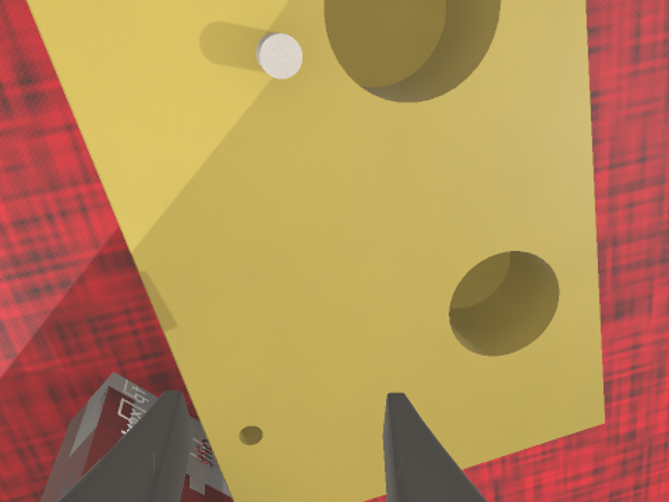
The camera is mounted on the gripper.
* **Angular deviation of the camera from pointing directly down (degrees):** 24 degrees
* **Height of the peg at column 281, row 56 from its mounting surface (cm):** 1.3cm
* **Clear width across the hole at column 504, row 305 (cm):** 3.7cm
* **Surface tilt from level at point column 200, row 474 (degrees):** 90 degrees
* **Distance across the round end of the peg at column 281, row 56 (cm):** 1.0cm
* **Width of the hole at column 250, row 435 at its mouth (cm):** 0.8cm
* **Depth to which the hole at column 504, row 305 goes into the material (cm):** 3.4cm
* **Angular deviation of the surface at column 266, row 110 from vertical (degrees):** 90 degrees
